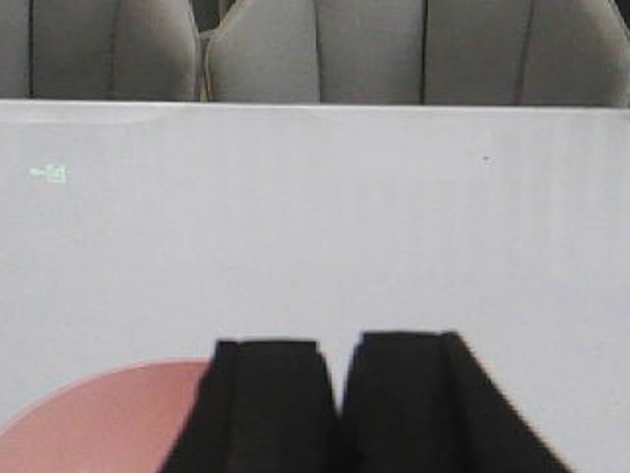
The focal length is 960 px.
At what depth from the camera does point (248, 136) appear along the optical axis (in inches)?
31.81

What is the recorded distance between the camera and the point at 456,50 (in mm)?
1100

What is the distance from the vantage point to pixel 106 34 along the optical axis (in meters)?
1.144

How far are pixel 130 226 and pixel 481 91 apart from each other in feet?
1.856

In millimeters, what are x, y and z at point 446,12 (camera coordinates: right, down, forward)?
(153, -260, 1099)

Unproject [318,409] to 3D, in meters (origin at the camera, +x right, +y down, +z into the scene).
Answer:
(0.000, 0.018, 0.102)

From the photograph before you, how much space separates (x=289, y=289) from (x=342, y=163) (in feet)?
0.661

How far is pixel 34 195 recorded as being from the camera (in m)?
0.710

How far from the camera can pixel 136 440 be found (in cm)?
39.6

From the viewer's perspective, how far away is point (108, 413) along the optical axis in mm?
391

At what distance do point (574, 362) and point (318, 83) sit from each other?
0.688 meters

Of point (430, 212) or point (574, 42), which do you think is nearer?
point (430, 212)

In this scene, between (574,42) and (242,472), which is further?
(574,42)

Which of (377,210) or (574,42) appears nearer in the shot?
(377,210)

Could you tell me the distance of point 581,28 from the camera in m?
0.990

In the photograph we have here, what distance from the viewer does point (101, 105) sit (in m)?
0.901

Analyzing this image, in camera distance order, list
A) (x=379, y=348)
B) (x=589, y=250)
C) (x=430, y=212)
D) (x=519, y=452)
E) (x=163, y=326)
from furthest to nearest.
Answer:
(x=430, y=212), (x=589, y=250), (x=163, y=326), (x=379, y=348), (x=519, y=452)

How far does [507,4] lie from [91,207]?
58.2 cm

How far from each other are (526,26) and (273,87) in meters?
0.294

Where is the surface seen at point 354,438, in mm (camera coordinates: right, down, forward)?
(4, 21, 101)

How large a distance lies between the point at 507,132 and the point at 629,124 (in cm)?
10.3

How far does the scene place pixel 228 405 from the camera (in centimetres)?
10.1

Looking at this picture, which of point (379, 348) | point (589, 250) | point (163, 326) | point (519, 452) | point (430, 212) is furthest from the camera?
point (430, 212)
